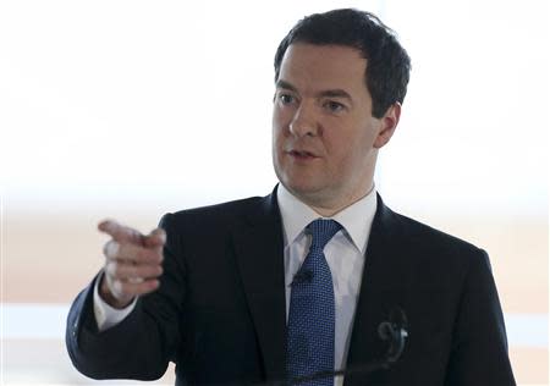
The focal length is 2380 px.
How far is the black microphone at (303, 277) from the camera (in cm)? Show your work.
Opposite edges: (293, 278), (313, 276)
True size parallel to the image plane ≈ 3.5 cm
Apparent size = √((313 - 293)² + (278 - 276)²) = 20 px
Distance from the camera = focal length · true size / apparent size = 2380 · 3.5 / 20 = 416.5 cm
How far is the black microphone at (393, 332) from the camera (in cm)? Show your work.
Opposite edges: (390, 312), (398, 359)
True size parallel to the image plane ≈ 6.5 cm
Apparent size = √((398 - 390)² + (359 - 312)²) = 48 px
Distance from the camera = focal length · true size / apparent size = 2380 · 6.5 / 48 = 322.3 cm
